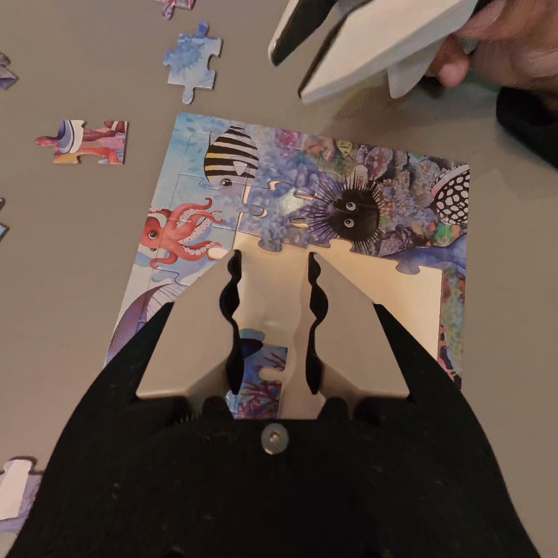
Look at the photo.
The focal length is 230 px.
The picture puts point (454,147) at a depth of 17.3 cm.
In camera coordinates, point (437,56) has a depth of 13.8 cm.
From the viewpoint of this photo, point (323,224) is 16.0 cm away.
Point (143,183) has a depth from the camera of 16.2 cm.
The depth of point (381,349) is 7.5 cm.
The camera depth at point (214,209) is 15.9 cm.
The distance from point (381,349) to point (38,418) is 19.0 cm.
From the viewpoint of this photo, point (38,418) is 13.4 cm away.
